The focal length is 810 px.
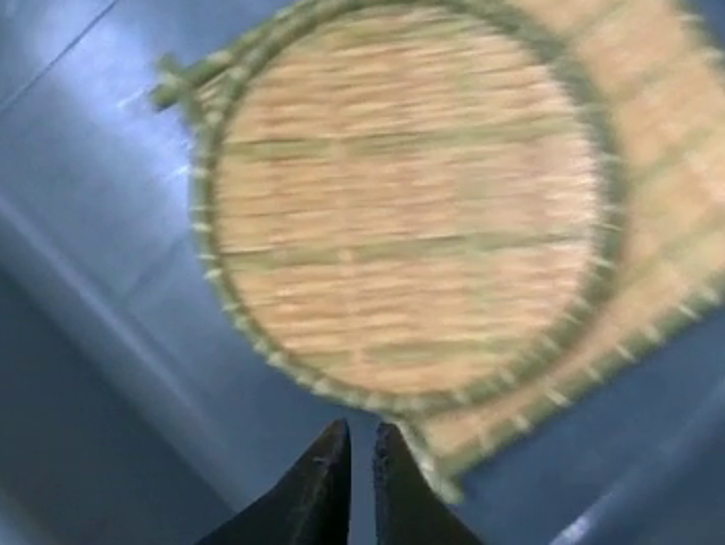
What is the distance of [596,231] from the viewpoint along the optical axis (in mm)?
354

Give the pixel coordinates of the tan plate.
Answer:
[407,196]

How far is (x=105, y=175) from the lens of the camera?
378 millimetres

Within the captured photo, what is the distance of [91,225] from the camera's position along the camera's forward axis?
0.377 m

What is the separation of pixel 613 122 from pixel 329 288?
146mm

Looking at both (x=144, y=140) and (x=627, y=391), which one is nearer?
(x=627, y=391)

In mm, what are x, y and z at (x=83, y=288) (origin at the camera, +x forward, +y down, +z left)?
(375, 8, 128)

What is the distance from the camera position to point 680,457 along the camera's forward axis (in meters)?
0.342

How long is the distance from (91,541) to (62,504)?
16 mm

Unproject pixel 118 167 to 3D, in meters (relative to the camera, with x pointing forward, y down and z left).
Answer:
(0.378, -0.048, 0.112)

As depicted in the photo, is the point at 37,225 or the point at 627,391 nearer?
the point at 627,391

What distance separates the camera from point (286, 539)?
92 millimetres

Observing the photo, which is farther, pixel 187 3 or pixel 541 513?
pixel 187 3

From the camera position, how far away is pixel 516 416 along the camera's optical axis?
0.354 metres

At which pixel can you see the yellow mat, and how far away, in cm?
(684, 155), 35.6 cm

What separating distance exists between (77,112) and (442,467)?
0.233m

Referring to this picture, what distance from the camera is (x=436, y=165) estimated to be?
0.363 m

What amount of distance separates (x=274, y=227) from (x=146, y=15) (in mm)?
117

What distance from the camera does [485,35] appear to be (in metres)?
0.364
